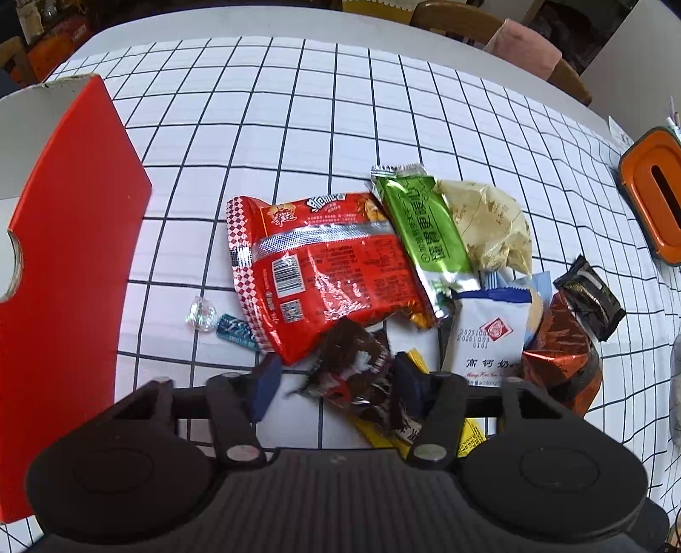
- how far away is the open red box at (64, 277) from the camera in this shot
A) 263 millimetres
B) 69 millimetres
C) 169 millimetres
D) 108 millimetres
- D) 108 millimetres
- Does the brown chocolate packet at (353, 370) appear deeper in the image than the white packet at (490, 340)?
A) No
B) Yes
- A) No
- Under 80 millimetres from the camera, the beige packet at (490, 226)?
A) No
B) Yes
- A) No
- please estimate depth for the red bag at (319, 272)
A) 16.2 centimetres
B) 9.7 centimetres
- A) 16.2 centimetres
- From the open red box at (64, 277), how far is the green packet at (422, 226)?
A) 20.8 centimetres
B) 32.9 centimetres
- A) 20.8 centimetres
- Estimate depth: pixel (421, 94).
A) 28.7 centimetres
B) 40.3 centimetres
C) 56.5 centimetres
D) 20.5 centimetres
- A) 28.7 centimetres
